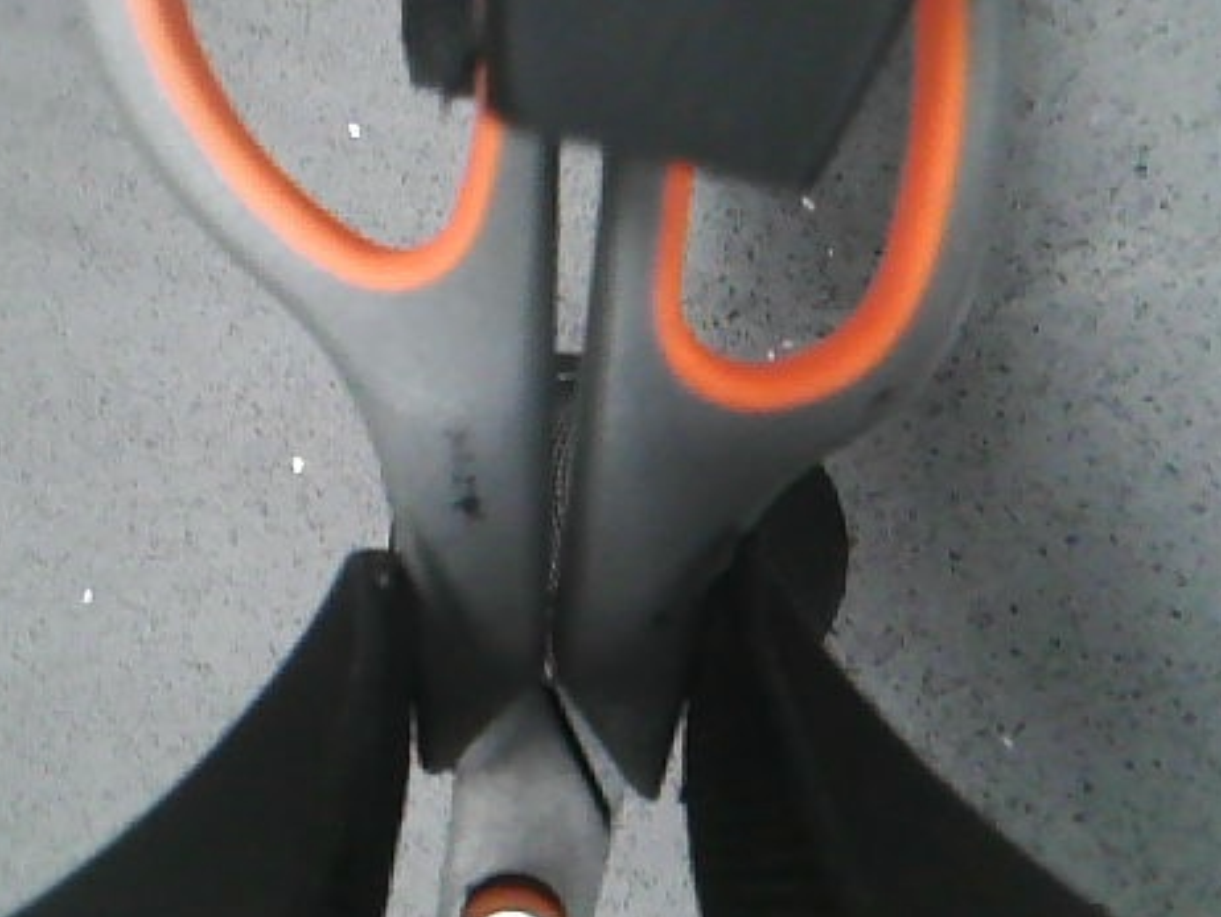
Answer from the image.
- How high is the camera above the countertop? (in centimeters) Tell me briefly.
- The camera is 35.8 cm above the countertop.
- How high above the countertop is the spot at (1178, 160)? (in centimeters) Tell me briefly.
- Relative to the countertop, the height of the spot at (1178, 160) is 0.0 cm.
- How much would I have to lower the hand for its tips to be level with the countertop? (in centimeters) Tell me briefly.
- The fingertips are 25.4 cm off the countertop.
